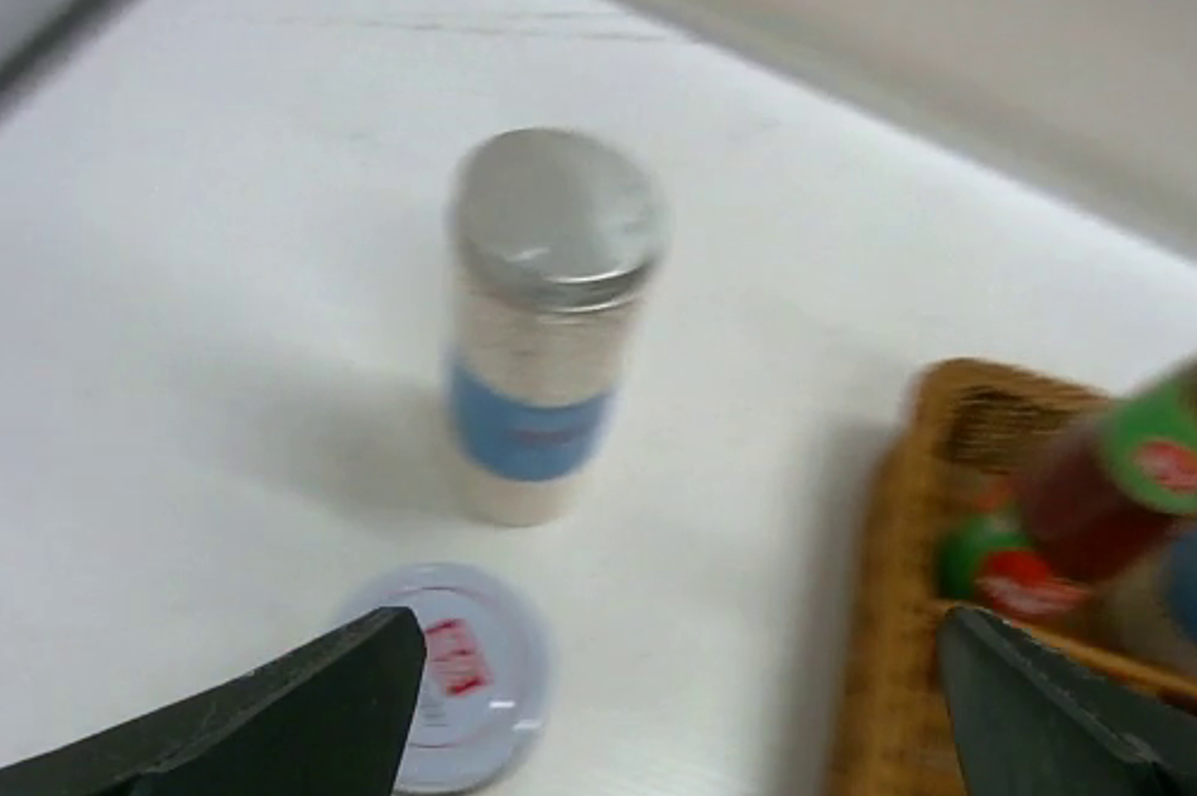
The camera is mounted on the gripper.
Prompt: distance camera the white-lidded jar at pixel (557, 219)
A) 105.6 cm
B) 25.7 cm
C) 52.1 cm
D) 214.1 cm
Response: B

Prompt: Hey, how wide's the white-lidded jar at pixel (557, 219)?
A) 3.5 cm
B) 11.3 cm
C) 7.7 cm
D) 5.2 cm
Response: D

